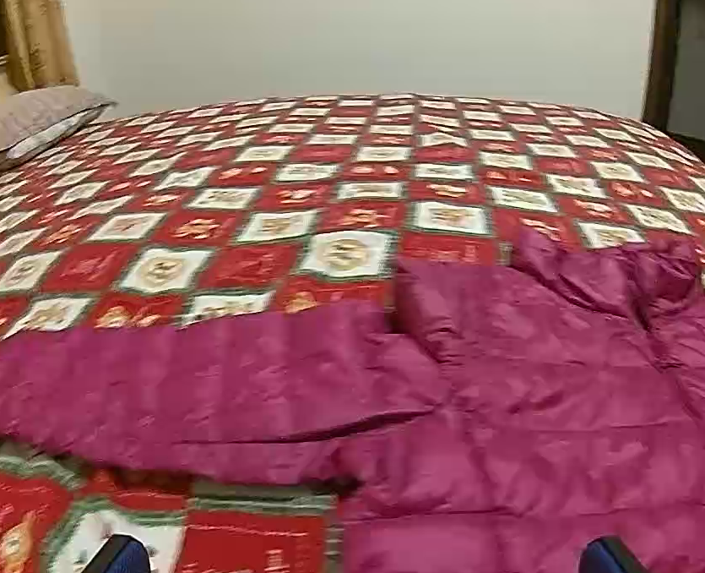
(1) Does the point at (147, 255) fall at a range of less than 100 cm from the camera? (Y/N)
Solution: Y.
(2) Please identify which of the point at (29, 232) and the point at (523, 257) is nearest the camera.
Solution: The point at (523, 257).
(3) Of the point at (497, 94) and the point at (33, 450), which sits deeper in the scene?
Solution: The point at (497, 94).
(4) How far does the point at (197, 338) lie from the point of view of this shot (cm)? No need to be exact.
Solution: Roughly 37 cm.
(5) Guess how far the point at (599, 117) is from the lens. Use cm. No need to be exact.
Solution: Roughly 112 cm.
